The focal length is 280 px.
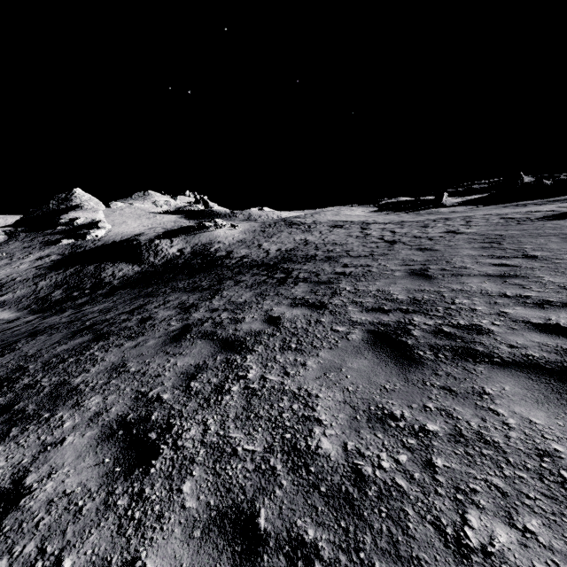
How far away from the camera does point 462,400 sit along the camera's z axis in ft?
8.29

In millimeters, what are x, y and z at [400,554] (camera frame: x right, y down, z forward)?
(615, 1417, 1484)

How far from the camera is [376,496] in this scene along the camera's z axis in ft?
5.92

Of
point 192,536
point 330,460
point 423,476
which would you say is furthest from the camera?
point 330,460

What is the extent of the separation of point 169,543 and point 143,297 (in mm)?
12200

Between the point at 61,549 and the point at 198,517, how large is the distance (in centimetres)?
87

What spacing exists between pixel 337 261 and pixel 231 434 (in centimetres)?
929

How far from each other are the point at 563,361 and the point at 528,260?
5.38m

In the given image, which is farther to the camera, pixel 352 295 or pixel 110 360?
pixel 352 295

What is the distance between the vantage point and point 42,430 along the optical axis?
3176 millimetres

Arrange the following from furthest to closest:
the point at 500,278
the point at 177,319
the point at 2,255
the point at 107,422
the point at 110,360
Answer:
the point at 2,255 → the point at 177,319 → the point at 500,278 → the point at 110,360 → the point at 107,422

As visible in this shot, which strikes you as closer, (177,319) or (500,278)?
(500,278)

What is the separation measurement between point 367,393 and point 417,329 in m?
1.76

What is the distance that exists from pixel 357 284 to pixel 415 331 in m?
3.31

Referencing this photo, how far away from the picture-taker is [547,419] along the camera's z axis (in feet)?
7.15

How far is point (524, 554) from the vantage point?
140cm

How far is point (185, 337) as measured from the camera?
552cm

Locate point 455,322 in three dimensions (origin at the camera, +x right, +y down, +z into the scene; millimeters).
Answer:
(2529, 566, 4160)

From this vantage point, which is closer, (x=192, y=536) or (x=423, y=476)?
(x=192, y=536)

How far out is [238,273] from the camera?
13.7m

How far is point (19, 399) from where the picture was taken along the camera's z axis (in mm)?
4141

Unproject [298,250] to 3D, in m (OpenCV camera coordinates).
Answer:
(0.95, -2.16, 18.42)

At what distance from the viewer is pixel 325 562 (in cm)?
150
